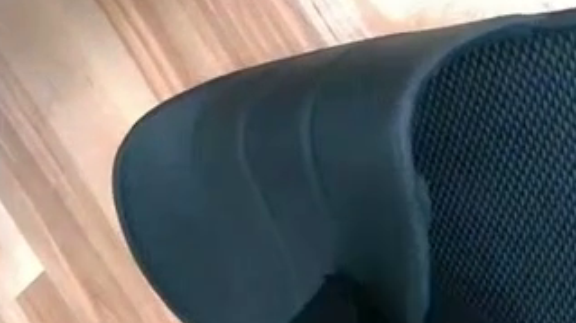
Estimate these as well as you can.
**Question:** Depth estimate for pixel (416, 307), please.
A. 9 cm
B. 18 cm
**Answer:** A. 9 cm

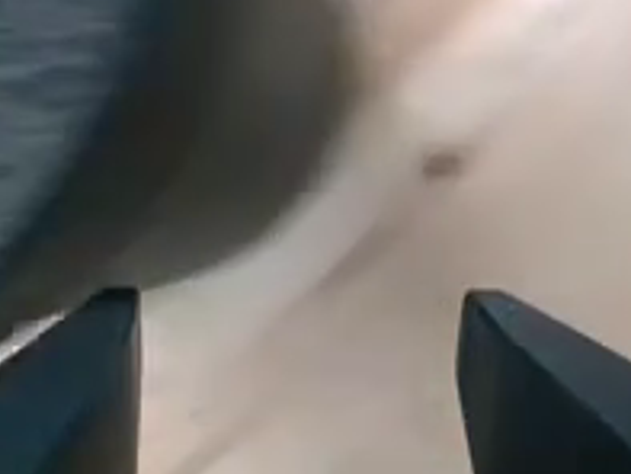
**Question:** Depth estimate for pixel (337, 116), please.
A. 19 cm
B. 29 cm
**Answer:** A. 19 cm

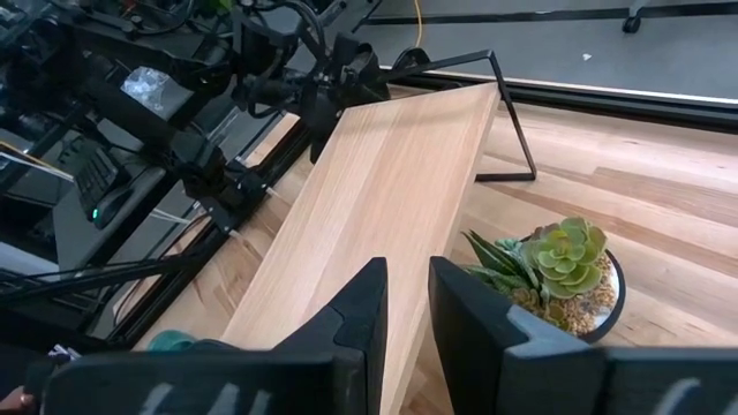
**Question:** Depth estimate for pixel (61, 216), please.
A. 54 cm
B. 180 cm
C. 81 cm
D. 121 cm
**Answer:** D. 121 cm

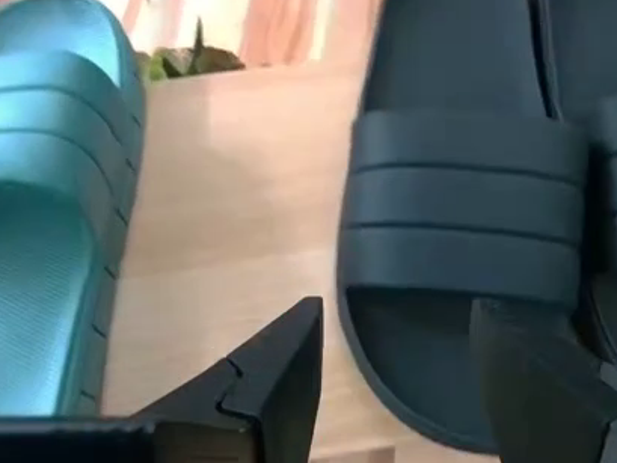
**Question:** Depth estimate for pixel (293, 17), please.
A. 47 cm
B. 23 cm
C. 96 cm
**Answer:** A. 47 cm

